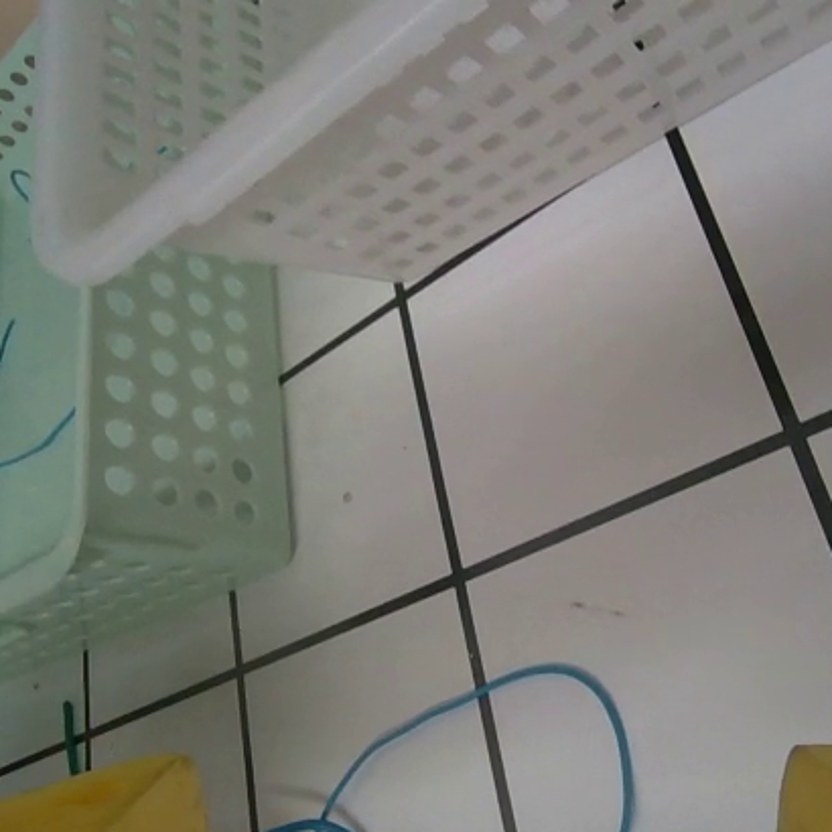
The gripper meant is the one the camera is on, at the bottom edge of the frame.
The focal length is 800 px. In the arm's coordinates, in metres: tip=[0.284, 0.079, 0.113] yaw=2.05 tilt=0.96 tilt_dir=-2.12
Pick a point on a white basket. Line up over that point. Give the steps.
White basket: pixel (435, 165)
Where the gripper would land: (773, 769)
Gap right in the picture ~ -0.044 m
Gap up in the picture ~ 0.140 m
Picture right, in the arm's axes = (cos(yaw), sin(yaw)) = (cos(2.05), sin(2.05)) = (-0.461, 0.887)
Picture up, in the arm's axes = (-sin(yaw), cos(yaw)) = (-0.887, -0.461)
Move = gap right * picture right + gap up * picture up = -0.044 * (-0.461, 0.887) + 0.140 * (-0.887, -0.461) = (-0.104, -0.104) m
New position = tip + move = (0.284, 0.079) + (-0.104, -0.104) = (0.180, -0.025) m
Length of the move = sqrt((-0.104)**2 + (-0.104)**2) = 0.147 m
Lined up already (within 0.02 m)? 0.147 >= 0.02, so no
